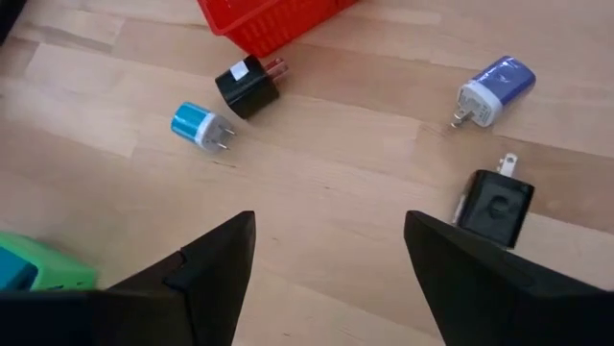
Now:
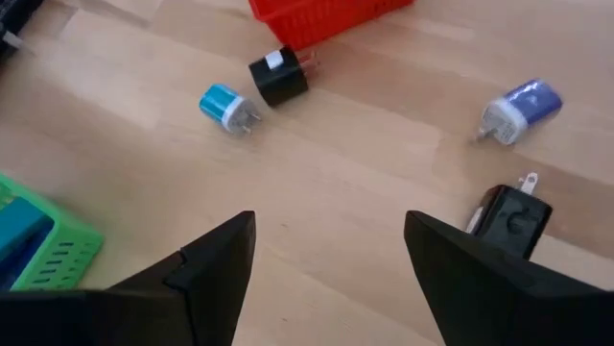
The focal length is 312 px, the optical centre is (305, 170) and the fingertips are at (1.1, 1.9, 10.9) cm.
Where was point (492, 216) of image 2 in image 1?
[473, 203]
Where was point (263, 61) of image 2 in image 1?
[228, 74]
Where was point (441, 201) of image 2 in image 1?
[426, 193]
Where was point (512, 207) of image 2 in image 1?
[492, 191]
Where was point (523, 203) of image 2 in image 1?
[503, 186]
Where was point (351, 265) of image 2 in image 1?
[346, 271]
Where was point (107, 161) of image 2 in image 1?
[90, 196]
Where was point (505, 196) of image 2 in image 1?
[483, 182]
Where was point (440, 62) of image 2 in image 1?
[410, 51]
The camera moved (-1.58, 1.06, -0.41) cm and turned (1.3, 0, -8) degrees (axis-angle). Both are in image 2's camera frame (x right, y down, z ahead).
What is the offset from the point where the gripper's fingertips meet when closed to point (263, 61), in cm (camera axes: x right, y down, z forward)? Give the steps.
Same point in image 1: (228, 74)
Lens distortion: small
Corrected for the turn = (228, 74) rotated by (-1.3, 0, 8) degrees = (242, 72)
Disparity in x = 242 - 263 = -21 px
Pixels from centre = 242 - 305 = -63 px
Depth = (focal length * move right - pixels from centre * move ahead) / disparity = (312 * (-1.58) - (-63) * (-0.41)) / (-21) = (-492.96 - 25.83) / (-21) = -518.79 / (-21) = 24.7 cm
Right of the camera = (x - centre x) * depth / focal length = (263 - 305) * 24.7 / 312 = -3.3 cm
Down from the camera = (y - centre y) * depth / focal length = (61 - 170) * 24.7 / 312 = -8.6 cm
From the fingertips = (right, down, depth) - fingertips = (-3.3, -8.6, 24.7) - (1.1, 1.9, 10.9) = (-4.4, -10.5, 13.8) cm
Would the fingertips close on that exact spot? no
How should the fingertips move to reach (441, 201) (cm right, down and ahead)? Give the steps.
Same point in image 1: (426, 193)
Lens distortion: small
Corrected for the turn = (426, 193) rotated by (-1.3, 0, 8) degrees = (421, 217)
Disparity in x = 421 - 441 = -20 px
Pixels from centre = 421 - 305 = 116 px
Depth = (focal length * move right - pixels from centre * move ahead) / disparity = (312 * (-1.58) - 116 * (-0.41)) / (-20) = (-492.96 - (-47.56)) / (-20) = -445.4 / (-20) = 22.3 cm
Right of the camera = (x - centre x) * depth / focal length = (441 - 305) * 22.3 / 312 = 9.7 cm
Down from the camera = (y - centre y) * depth / focal length = (201 - 170) * 22.3 / 312 = 2.2 cm
From the fingertips = (right, down, depth) - fingertips = (9.7, 2.2, 22.3) - (1.1, 1.9, 10.9) = (8.6, 0.3, 11.4) cm
Would the fingertips close on that exact spot? no
